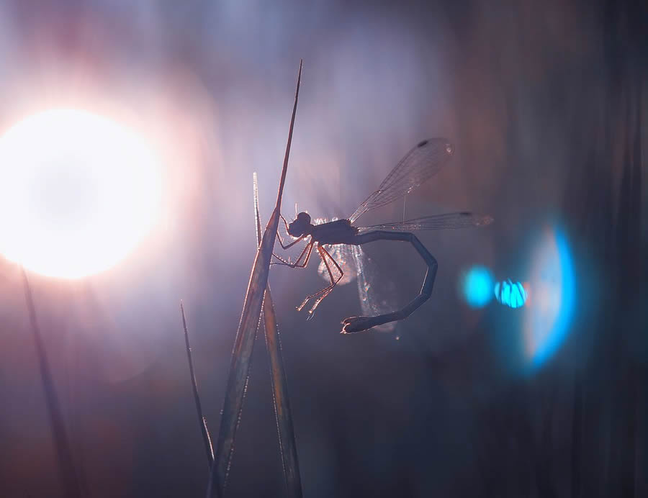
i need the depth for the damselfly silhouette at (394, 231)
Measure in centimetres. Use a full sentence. The distance from the camera to the damselfly silhouette at (394, 231) is 7.6 centimetres.
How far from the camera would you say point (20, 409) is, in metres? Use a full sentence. Along the camera's viewing axis, point (20, 409) is 0.065 metres out.
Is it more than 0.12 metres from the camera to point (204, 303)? nope
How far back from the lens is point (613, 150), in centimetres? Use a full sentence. Point (613, 150) has a depth from the camera of 6.1 centimetres.
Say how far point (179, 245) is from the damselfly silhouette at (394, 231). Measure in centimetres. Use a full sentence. From point (179, 245) to the damselfly silhouette at (394, 231) it is 3.1 centimetres.
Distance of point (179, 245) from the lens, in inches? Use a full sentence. From where the picture was taken, point (179, 245) is about 2.9 inches away.
